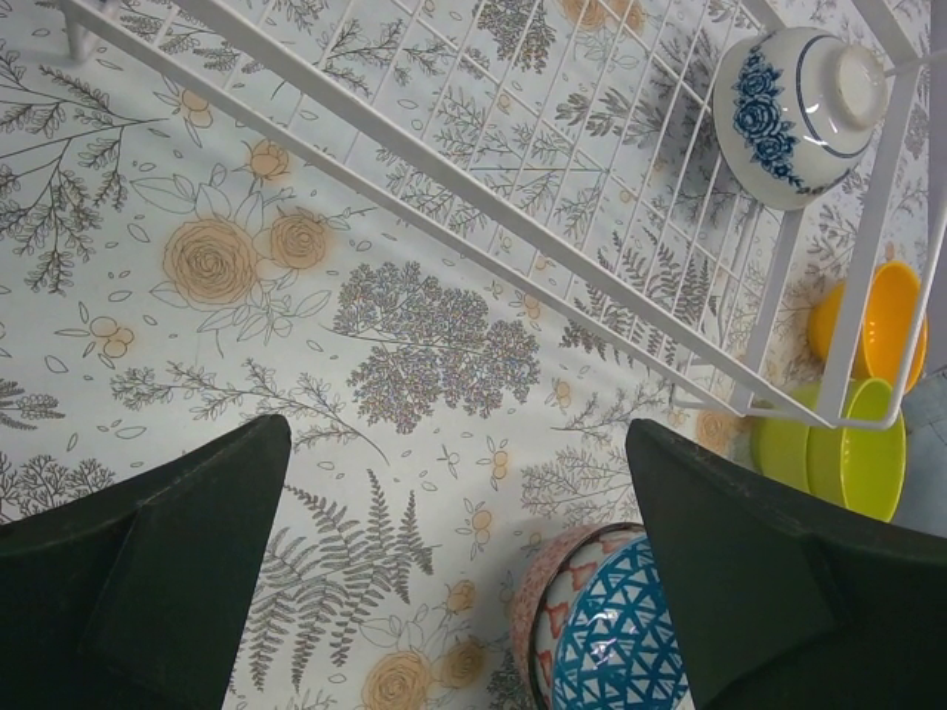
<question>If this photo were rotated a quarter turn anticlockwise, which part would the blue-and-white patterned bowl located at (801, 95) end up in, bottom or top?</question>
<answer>top</answer>
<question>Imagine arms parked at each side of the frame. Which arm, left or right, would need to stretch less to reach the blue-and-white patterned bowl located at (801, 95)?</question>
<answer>right</answer>
